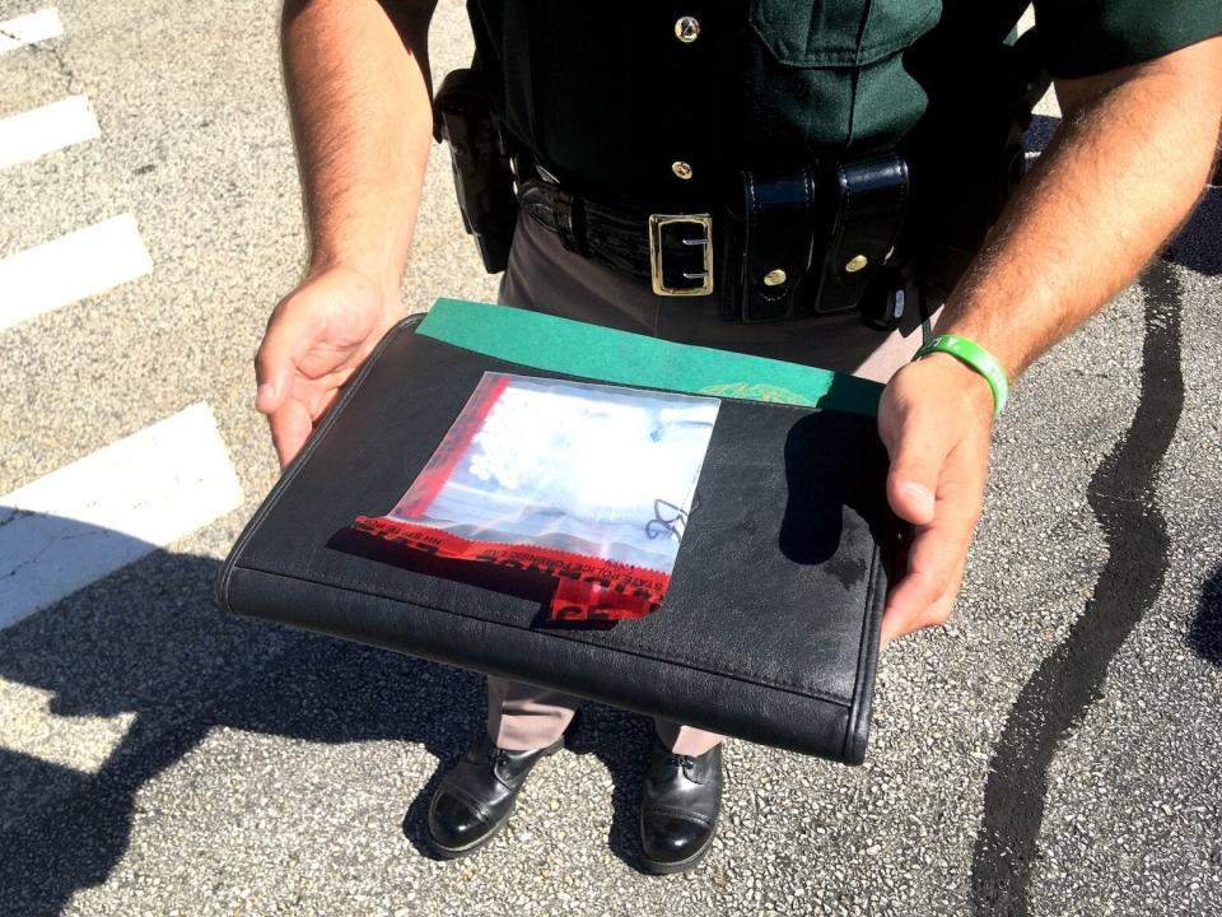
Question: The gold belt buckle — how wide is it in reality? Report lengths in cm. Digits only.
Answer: 4.8

